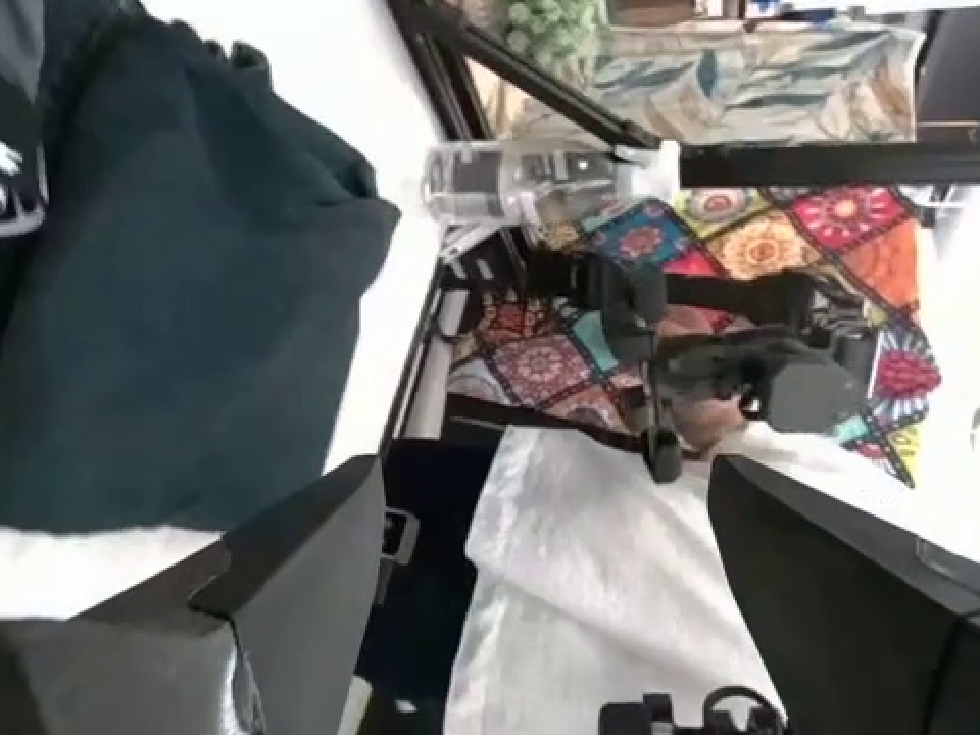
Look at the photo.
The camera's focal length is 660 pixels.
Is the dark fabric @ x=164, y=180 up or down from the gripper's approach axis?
up
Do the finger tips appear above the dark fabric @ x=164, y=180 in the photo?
no
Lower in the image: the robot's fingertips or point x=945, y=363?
the robot's fingertips
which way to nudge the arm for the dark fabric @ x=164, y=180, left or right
left
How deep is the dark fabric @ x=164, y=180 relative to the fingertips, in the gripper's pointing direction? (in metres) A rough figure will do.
approx. 0.23 metres
